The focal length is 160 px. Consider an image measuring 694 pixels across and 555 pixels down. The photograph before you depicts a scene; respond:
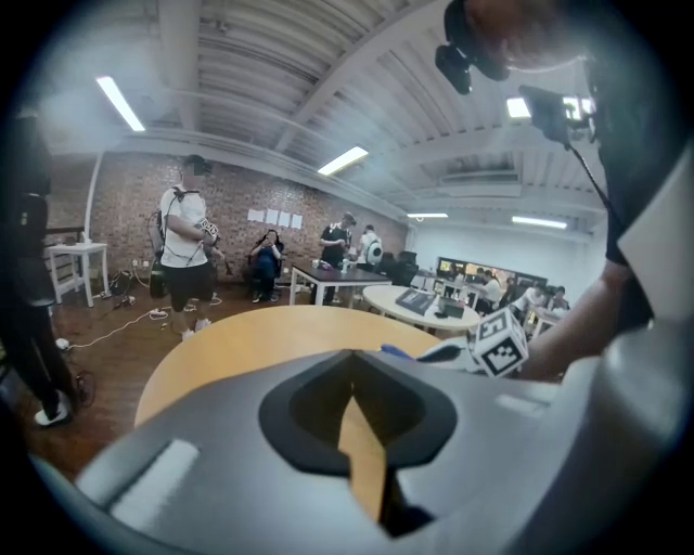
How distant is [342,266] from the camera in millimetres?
2206

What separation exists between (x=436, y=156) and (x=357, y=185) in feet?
7.40

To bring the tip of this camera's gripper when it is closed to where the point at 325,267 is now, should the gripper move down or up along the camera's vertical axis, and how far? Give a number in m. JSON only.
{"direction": "up", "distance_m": 0.135}

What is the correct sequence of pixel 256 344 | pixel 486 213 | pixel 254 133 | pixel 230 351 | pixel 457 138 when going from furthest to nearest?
pixel 486 213 > pixel 254 133 > pixel 457 138 > pixel 256 344 > pixel 230 351

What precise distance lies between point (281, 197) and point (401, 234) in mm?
4025

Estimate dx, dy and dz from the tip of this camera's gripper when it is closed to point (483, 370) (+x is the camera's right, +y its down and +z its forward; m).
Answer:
(0.198, 0.092, 0.072)

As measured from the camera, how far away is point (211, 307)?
1.78m

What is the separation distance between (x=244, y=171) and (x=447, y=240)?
17.637 feet

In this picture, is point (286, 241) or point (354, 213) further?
point (354, 213)

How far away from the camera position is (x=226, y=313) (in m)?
1.75

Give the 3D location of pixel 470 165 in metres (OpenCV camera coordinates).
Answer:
(2.056, -1.804, 2.032)

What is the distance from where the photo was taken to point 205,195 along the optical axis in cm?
203.6

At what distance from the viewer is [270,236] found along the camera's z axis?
2452 millimetres

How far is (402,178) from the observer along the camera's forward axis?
311.1cm

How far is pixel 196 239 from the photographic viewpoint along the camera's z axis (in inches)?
35.86

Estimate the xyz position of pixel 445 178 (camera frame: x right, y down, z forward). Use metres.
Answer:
(1.909, -1.845, 2.613)

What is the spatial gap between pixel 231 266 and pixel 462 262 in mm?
5691

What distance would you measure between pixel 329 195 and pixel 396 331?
11.350ft

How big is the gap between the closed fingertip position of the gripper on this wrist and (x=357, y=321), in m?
0.66

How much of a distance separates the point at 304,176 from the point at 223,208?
1652 millimetres

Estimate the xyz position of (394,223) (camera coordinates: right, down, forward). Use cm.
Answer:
(154.1, -160.4, 500.3)

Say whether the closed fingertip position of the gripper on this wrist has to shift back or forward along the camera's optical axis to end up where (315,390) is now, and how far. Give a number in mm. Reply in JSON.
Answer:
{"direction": "back", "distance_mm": 48}

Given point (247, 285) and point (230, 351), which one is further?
point (247, 285)

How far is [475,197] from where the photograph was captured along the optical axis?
279.3cm

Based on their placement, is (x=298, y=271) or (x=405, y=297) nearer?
(x=405, y=297)

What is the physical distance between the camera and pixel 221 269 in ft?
8.05

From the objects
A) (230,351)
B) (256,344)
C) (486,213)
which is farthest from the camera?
(486,213)
